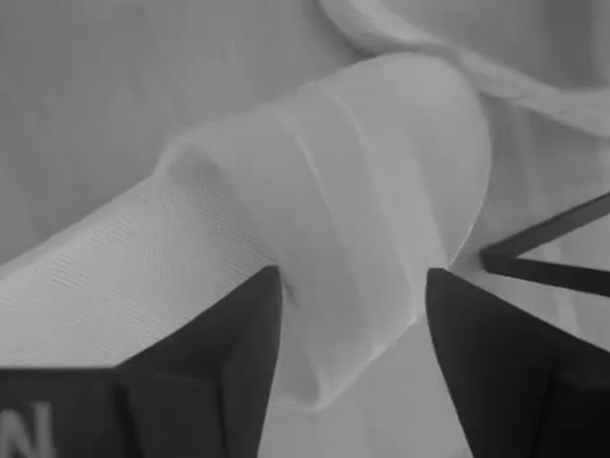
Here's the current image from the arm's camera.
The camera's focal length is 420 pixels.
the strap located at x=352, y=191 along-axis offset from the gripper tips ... 40 mm
